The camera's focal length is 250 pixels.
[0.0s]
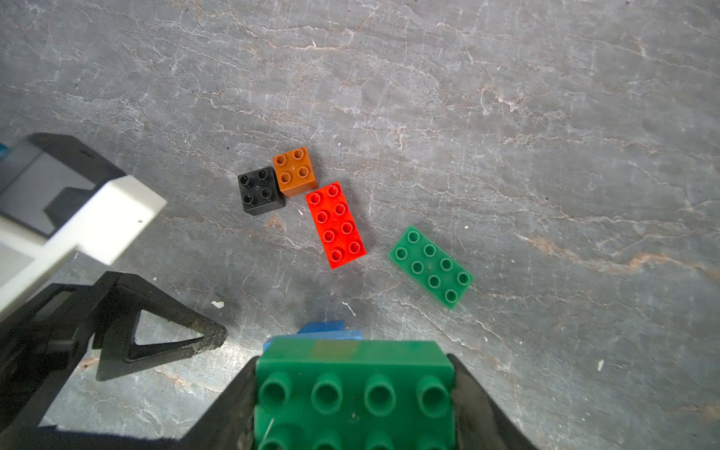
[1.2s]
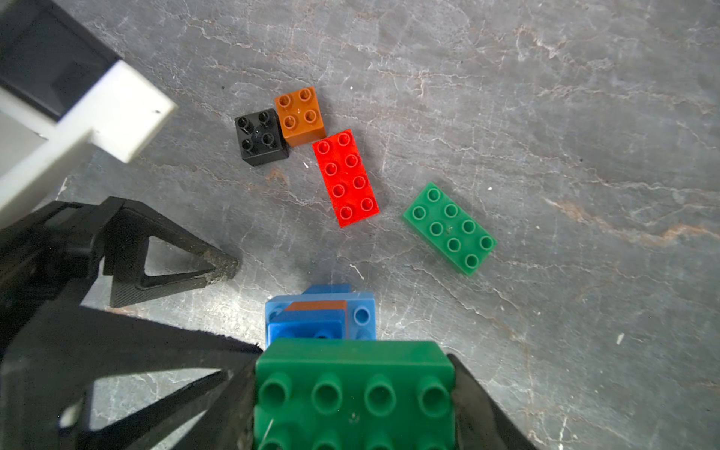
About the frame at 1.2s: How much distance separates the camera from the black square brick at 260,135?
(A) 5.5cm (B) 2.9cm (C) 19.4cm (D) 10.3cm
C
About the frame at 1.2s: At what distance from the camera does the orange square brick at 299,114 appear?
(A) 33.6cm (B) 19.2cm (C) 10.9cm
B
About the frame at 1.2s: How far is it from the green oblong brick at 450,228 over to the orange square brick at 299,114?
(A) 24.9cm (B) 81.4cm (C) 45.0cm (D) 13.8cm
D
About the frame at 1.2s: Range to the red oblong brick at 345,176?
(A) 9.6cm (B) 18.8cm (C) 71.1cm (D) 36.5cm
B
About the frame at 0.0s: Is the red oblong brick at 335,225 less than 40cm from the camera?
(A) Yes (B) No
A
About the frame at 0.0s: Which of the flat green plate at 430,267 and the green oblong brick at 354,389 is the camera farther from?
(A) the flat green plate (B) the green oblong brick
A
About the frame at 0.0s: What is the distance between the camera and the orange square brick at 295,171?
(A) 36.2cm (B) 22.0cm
B
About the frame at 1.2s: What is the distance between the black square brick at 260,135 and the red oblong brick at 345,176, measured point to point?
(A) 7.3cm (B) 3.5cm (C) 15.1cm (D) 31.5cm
A
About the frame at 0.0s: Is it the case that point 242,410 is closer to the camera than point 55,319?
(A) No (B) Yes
B
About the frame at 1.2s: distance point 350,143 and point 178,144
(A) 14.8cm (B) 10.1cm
A
